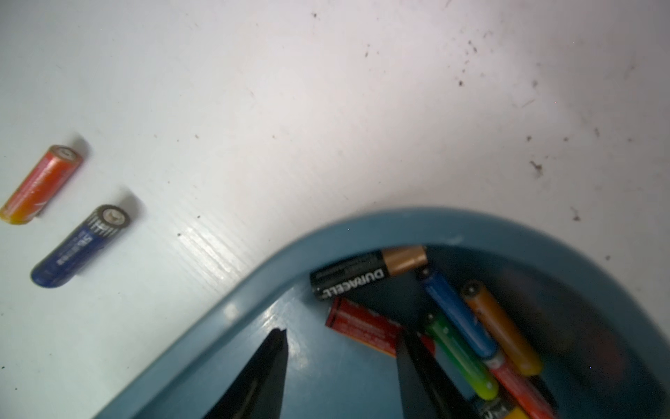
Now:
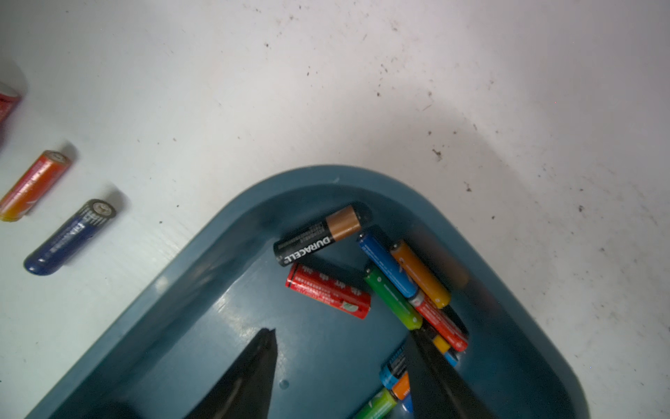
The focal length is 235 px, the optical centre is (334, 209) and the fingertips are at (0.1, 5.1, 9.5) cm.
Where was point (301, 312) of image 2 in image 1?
[340, 355]
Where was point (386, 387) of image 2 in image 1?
out of view
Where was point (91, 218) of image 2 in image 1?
[100, 229]
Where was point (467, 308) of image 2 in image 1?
[562, 379]
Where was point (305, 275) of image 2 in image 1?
[348, 311]
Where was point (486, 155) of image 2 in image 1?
[609, 173]
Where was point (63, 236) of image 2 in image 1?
[70, 247]
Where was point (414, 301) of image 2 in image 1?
[490, 362]
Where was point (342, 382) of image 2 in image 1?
out of view
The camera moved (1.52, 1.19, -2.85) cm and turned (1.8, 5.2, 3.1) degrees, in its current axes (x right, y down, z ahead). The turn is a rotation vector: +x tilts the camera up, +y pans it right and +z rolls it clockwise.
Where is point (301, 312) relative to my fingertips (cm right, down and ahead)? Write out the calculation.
Same point in image 1: (340, 355)
Lens distortion: small
Corrected for the turn = (340, 355) rotated by (-1.8, -5.2, -3.1) degrees = (327, 366)
Shift in y = 366 - 312 = 54 px
Pixels from centre = 366 - 209 = 157 px
Depth = (focal length * move down - pixels from centre * move ahead) / shift = (235 * 1.19 - 157 * (-2.85)) / 54 = (279.65 - (-447.45)) / 54 = 727.1 / 54 = 13.5 cm
Right of the camera ~ -1.9 cm
Down from the camera ~ 5.5 cm
Offset = (right, down, depth) - fingertips = (-1.9, 5.5, 13.5) - (0.1, 5.1, 9.5) = (-2.0, 0.4, 4.0) cm
Between the fingers? no
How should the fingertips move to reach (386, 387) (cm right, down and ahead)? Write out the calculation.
Same point in image 1: out of view, so can't triangulate
Estimated depth ~ 14.0 cm
Right of the camera ~ 3.1 cm
Down from the camera ~ 9.9 cm
Offset = (right, down, depth) - fingertips = (3.1, 9.9, 14.0) - (0.1, 5.1, 9.5) = (3.0, 4.8, 4.5) cm
Between the fingers? no
